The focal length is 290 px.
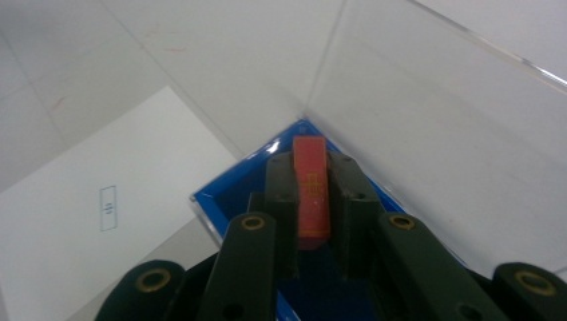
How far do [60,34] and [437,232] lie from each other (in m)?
0.354

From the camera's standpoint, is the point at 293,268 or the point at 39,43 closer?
the point at 293,268

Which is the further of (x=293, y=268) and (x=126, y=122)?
(x=126, y=122)

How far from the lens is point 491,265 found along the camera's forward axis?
0.150 m

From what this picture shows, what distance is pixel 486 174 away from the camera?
174 millimetres

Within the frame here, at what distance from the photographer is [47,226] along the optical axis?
18.0 cm

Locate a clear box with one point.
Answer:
(428, 121)

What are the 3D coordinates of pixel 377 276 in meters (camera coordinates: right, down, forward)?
(0.023, 0.029, 0.071)

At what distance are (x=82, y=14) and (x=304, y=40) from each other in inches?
8.85

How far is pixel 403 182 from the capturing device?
17.5 centimetres

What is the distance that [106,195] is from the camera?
187 millimetres

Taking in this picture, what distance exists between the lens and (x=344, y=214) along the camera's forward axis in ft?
0.250

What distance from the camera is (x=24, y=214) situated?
186 millimetres

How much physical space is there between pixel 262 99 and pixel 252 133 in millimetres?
30

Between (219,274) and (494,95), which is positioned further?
(494,95)

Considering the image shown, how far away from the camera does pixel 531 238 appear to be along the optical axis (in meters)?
0.155

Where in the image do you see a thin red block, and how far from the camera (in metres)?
[312, 191], 0.093 metres

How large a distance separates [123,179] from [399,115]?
190 mm

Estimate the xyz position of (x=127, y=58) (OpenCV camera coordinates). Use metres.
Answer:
(-0.134, -0.088, 0.249)
